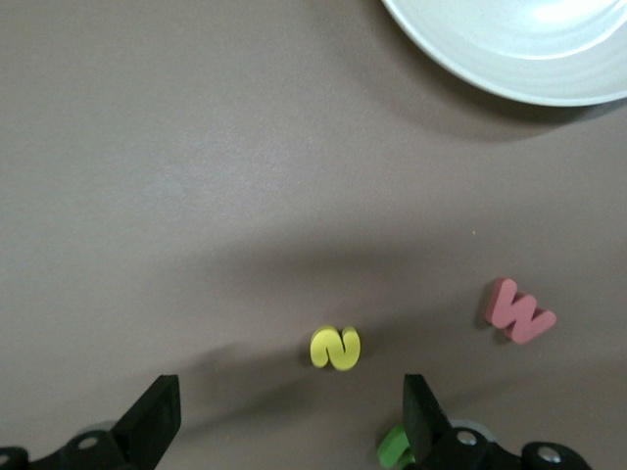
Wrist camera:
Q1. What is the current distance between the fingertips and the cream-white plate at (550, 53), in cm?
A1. 19.9 cm

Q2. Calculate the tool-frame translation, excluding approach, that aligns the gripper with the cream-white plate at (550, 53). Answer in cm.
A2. right by 12.5 cm and up by 15.1 cm

